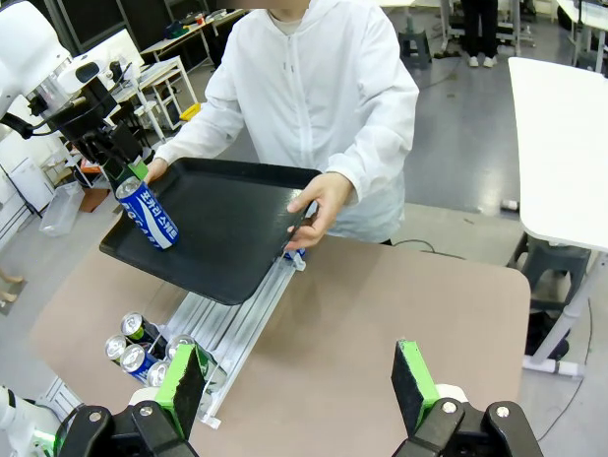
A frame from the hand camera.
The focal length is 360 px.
Which is the more distant of the spot at (x=580, y=268) and the tray at (x=236, y=228)? Answer in a sentence. When the spot at (x=580, y=268) and the tray at (x=236, y=228) are compared by camera distance, the farther is the spot at (x=580, y=268).
Estimate how far from the lens the spot at (x=404, y=54) is. Answer in a sentence. The picture puts the spot at (x=404, y=54) at a depth of 3482 millimeters.
If I'm looking through this camera, how far away is the spot at (x=101, y=371)? Answer in a sentence. In camera coordinates, the spot at (x=101, y=371) has a depth of 676 millimeters.
How much distance separates the camera from the spot at (x=244, y=48)? Answer in a sentence. Seen from the camera, the spot at (x=244, y=48) lies at a depth of 666 millimeters.
Give me the depth of the spot at (x=167, y=52). Answer in a sentence. As far as I can tell, the spot at (x=167, y=52) is 4329 millimeters from the camera.
Which has the lower depth value, the spot at (x=115, y=13) or the spot at (x=301, y=288)? Answer in a sentence. Weighing the spot at (x=115, y=13) against the spot at (x=301, y=288) for camera distance, the nearer is the spot at (x=301, y=288).
